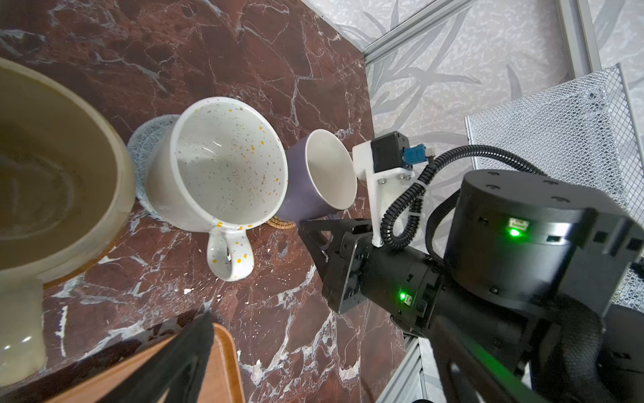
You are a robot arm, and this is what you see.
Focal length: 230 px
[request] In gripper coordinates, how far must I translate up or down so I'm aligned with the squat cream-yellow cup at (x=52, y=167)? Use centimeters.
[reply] Up 3.7cm
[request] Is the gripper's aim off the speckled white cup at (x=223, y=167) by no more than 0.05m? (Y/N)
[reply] N
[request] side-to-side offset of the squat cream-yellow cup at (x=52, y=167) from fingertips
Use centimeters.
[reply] Left 18.4cm
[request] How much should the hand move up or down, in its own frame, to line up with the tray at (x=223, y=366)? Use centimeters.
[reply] Down 15.6cm
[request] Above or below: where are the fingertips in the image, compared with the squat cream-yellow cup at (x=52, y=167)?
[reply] Below
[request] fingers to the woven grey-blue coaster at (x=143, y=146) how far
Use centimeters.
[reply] 21.4cm
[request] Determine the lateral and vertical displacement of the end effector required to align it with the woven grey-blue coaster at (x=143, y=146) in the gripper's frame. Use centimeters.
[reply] Left 15.6cm, up 3.8cm
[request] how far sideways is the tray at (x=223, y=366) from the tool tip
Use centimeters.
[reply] Left 9.7cm
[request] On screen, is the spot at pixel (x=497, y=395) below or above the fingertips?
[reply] Below
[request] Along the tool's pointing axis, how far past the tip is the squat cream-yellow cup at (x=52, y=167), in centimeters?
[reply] 9.1cm
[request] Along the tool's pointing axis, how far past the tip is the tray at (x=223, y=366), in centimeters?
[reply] 7.5cm
